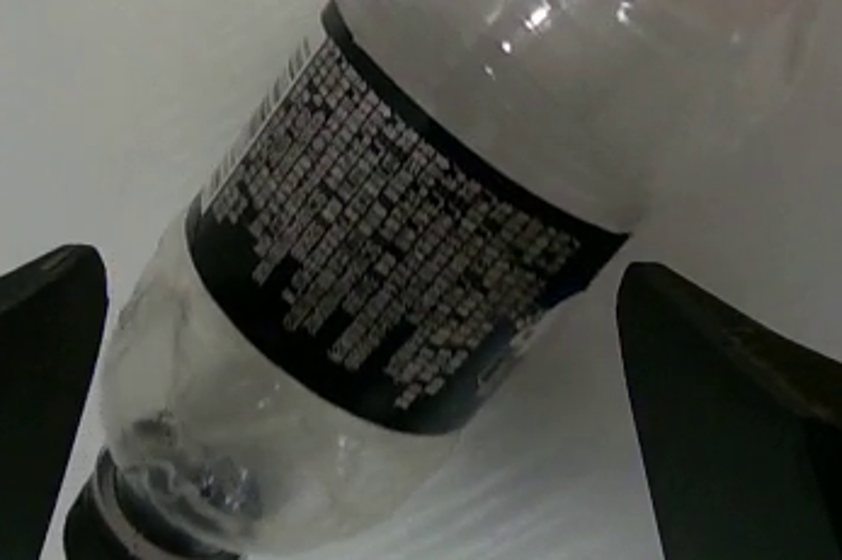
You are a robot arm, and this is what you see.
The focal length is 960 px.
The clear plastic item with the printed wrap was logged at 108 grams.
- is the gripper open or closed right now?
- The gripper is open.
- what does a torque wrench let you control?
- It lets you control how much torque you put on a fastener.
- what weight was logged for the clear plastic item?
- It was logged at 108 grams.
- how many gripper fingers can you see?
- Two gripper fingers are visible.
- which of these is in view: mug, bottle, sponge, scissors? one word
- Bottle
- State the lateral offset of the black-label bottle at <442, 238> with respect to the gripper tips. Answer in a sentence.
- The left/right gap between the gripper fingers and the black-label bottle at <442, 238> measures 1.2 cm right.
